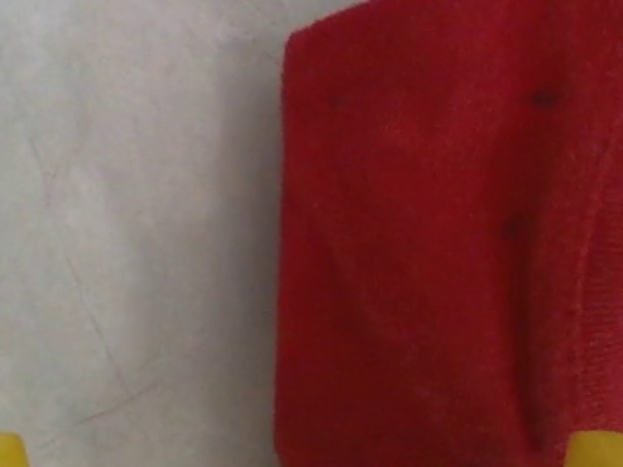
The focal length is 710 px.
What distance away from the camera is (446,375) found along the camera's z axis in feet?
0.332

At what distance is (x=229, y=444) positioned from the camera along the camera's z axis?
0.425ft

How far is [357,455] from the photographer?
0.354 feet

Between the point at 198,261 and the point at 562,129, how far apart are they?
0.203 ft

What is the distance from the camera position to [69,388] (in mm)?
116

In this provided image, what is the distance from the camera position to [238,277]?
0.411 feet

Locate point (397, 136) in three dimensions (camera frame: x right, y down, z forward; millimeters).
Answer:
(12, -14, 100)

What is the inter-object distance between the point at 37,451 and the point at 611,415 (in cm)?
8.9

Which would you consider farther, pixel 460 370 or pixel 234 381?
pixel 234 381

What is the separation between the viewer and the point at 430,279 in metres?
0.101

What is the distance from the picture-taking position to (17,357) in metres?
0.112

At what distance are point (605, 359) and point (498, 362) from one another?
0.015 metres

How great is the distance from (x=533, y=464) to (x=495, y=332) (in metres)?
0.019

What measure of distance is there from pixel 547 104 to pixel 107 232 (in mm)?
70

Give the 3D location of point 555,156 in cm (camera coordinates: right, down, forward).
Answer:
(3.4, -1.1, 9.9)

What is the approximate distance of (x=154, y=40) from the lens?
0.113 m

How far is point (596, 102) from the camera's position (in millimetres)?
97

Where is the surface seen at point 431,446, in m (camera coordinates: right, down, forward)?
(0.017, 0.030, 0.104)

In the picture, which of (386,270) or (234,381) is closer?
(386,270)

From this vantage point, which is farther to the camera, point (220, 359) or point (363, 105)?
point (220, 359)

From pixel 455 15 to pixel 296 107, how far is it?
26mm
